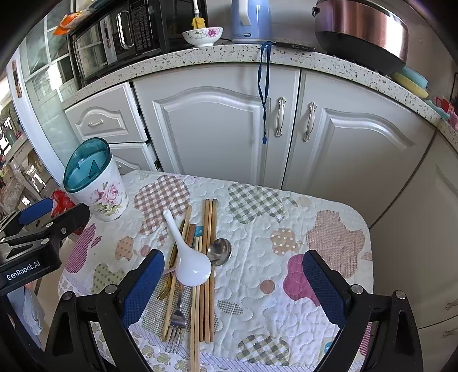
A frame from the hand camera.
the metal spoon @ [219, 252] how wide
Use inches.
approximately 1.5 in
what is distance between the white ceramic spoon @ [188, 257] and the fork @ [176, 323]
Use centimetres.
approximately 10.2 cm
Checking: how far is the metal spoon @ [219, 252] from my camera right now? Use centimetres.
approximately 23.5 cm
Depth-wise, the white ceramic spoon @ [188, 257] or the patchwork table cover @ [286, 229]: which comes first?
the white ceramic spoon
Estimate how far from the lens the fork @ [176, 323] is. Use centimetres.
approximately 19.6 cm
